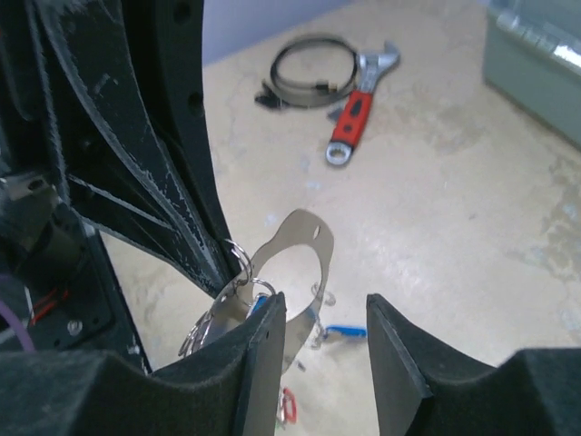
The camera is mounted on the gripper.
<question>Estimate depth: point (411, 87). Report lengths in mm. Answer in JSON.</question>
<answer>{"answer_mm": 567}</answer>
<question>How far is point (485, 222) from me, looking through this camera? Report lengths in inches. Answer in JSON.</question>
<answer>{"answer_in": 16.6}</answer>
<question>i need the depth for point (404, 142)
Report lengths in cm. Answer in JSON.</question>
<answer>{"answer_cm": 50.9}</answer>
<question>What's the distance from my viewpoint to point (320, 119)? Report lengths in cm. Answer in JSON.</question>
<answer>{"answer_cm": 55.7}</answer>
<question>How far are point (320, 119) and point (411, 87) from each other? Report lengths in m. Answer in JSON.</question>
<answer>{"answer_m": 0.145}</answer>
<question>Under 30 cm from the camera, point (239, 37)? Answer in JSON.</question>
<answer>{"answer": false}</answer>
